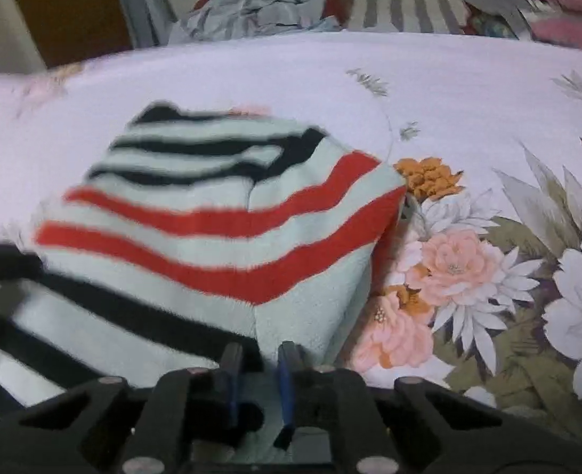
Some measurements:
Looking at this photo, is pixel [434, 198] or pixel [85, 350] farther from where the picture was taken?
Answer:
Pixel [434, 198] lies farther out.
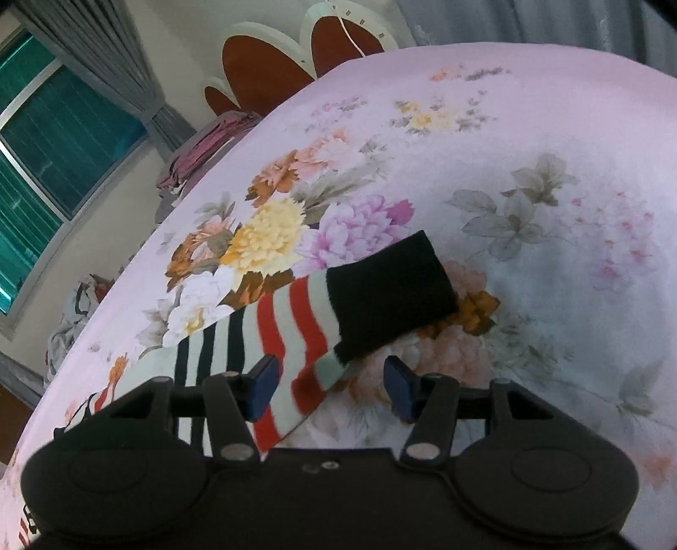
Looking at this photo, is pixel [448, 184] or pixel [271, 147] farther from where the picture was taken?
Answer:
Pixel [271, 147] lies farther out.
